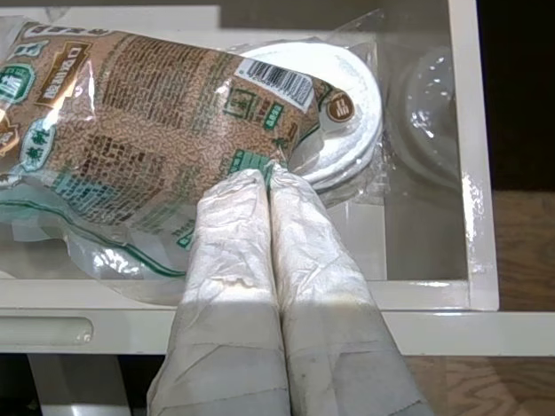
Q: Tell me the distance from the viewpoint to the food packet located at x=107, y=131. Tell me briefly.
A: I'd estimate 26.2 centimeters.
Q: Assess if the spot at pixel x=122, y=182 is at a larger distance from the camera than the spot at pixel x=419, y=68. (yes/no)
A: No
